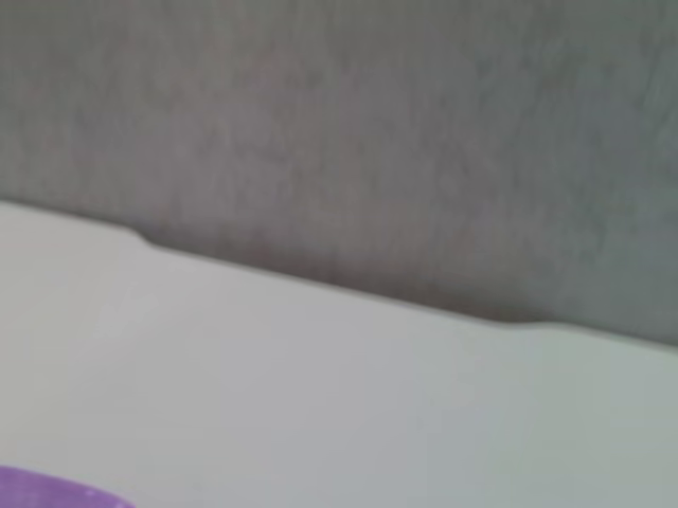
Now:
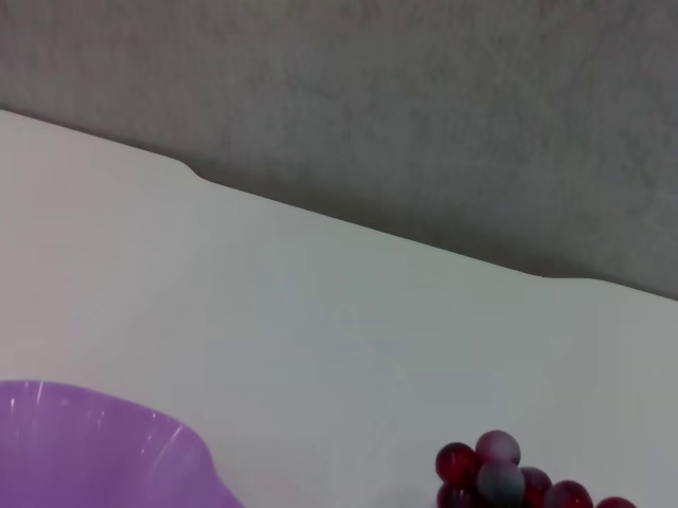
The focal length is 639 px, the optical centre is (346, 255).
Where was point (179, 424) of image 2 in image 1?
[120, 500]
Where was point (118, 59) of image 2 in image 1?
[61, 131]
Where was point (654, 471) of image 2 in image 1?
out of view
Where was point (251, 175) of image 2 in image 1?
[202, 239]
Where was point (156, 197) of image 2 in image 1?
[102, 266]
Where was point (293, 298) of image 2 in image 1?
[248, 361]
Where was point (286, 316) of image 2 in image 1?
[241, 380]
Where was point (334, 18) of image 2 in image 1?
[278, 80]
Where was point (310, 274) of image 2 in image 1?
[266, 335]
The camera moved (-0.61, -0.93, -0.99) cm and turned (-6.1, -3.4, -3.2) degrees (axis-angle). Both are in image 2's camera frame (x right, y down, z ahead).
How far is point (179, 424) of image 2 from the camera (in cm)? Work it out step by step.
In image 1: (120, 500)
Lens distortion: small
Without the rotation = (120, 500) rotated by (6.1, 3.4, 3.2) degrees = (158, 410)
Shift in x = 158 - 179 = -21 px
Pixels from centre = 158 - 346 = -188 px
Depth = (focal length · move right - pixels from centre · move ahead) / shift = (639 · (-0.61) - (-188) · (-0.99)) / (-21) = (-389.79 - 186.12) / (-21) = -575.91 / (-21) = 27.4 cm
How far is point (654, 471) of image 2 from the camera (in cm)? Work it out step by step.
In image 1: out of view, so can't triangulate
Depth ≈ 35.3 cm
